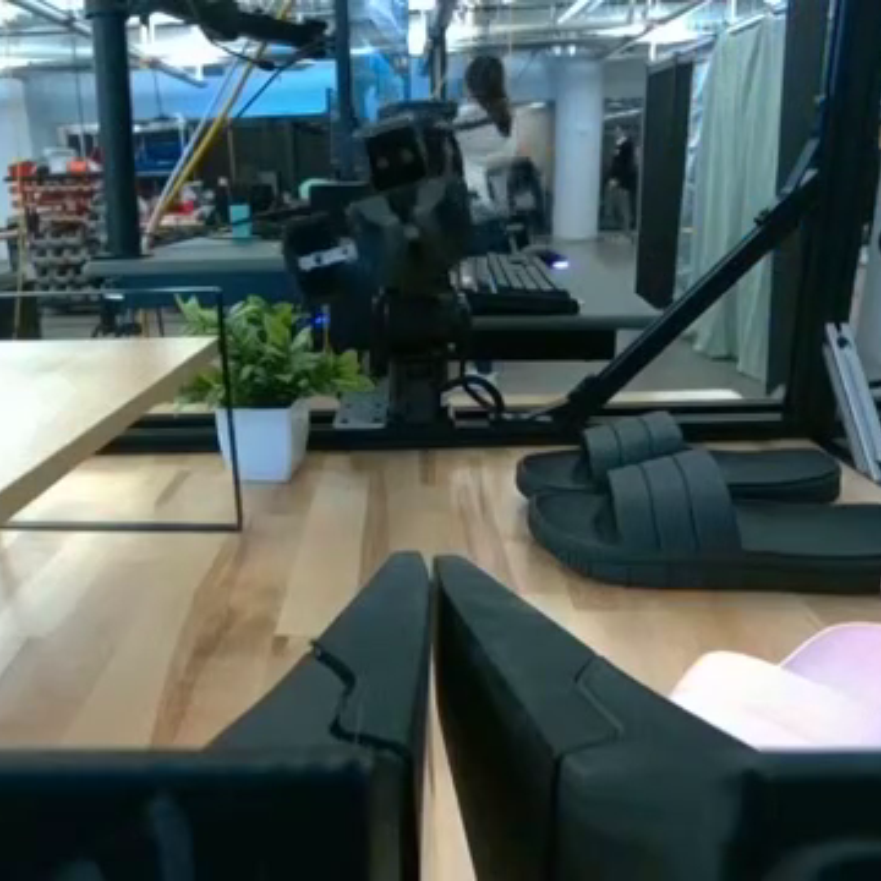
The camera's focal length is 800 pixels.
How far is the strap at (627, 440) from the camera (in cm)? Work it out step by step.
Actual size ≈ 7.0 cm
Edges: (584, 453), (679, 426)
Apparent size = sqrt((679 - 584)^2 + (453 - 426)^2) = 99 px
Distance = focal length * actual size / apparent size = 800 * 7.0 / 99 = 56.6 cm
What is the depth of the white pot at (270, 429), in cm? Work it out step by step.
Actual size ≈ 6.6 cm
Edges: (261, 409), (261, 480)
Apparent size = 480 - 409 = 71 px
Distance = focal length * actual size / apparent size = 800 * 6.6 / 71 = 74.4 cm
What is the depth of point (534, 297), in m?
1.050
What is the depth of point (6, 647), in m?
0.477
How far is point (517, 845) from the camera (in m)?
0.067
